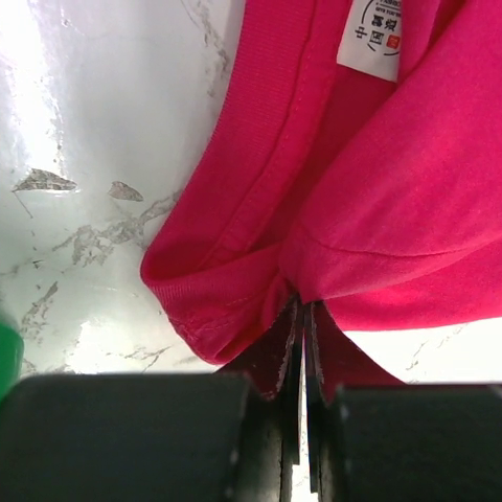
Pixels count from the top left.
> Which way across the photo must the white label at [370, 44] be dragged so that it reaches the red cloth at [459, 192]? Answer right or left.
Right.
> To get the white label at [370, 44] to the red cloth at [459, 192], which way does it have to go in the frame: down or up?
Down.
> Would going 1.1cm forward leave the gripper's fingertips short of the red cloth at [459, 192]? Write 1 for yes and 0 for no.
1
